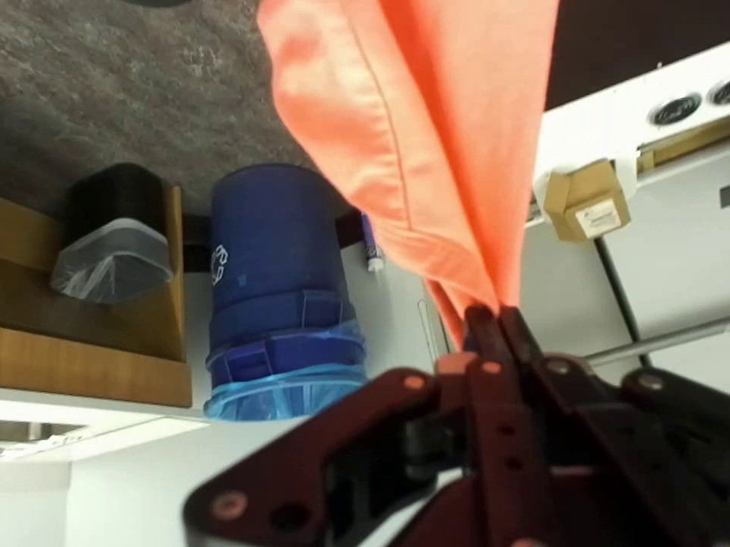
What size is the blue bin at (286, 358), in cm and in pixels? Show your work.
Actual span ≈ 93.6 cm
Edge pixels: (283, 417), (292, 166)
Span in pixels = sqrt((292 - 283)^2 + (417 - 166)^2) = 251 px
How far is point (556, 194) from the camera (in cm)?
162.7
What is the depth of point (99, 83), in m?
1.629
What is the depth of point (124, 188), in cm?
194.8
